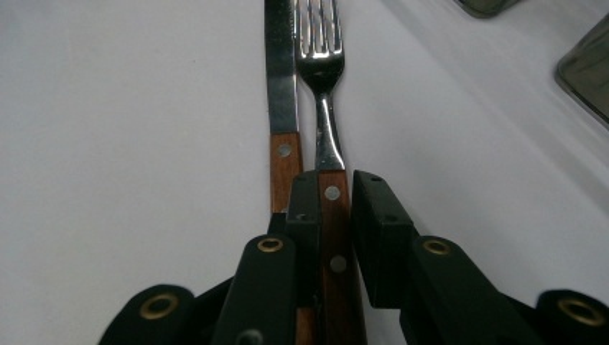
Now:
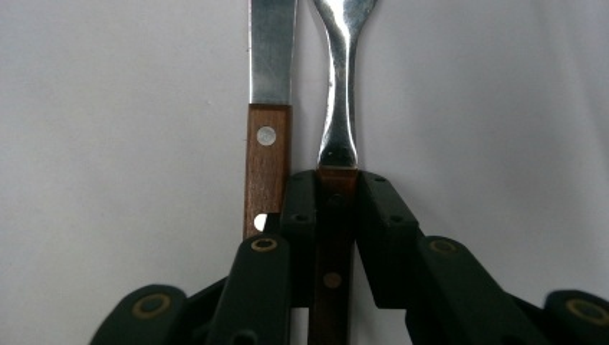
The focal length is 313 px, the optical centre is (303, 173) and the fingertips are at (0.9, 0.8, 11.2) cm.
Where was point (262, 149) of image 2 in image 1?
[282, 160]
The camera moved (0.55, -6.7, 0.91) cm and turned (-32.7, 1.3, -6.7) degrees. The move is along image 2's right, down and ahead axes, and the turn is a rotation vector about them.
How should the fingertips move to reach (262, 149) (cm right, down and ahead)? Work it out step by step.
In image 1: (282, 160)
Lens distortion: small
Without the rotation = (282, 160) rotated by (32.7, -1.3, 6.7) degrees = (284, -50)
Disparity in y = -50 - 149 = -199 px
Pixels from centre = -50 - 173 = -223 px
Depth = (focal length × move down - pixels from centre × move ahead) / disparity = (313 × (-6.7) - (-223) × 0.91) / (-199) = (-2097.1 - (-202.93)) / (-199) = -1894.17 / (-199) = 9.5 cm
Right of the camera = (x - centre x) × depth / focal length = (262 - 303) × 9.5 / 313 = -1.2 cm
Down from the camera = (y - centre y) × depth / focal length = (149 - 173) × 9.5 / 313 = -0.7 cm
From the fingertips = (right, down, depth) - fingertips = (-1.2, -0.7, 9.5) - (0.9, 0.8, 11.2) = (-2.1, -1.5, -1.7) cm
Would the fingertips close on that exact spot? no
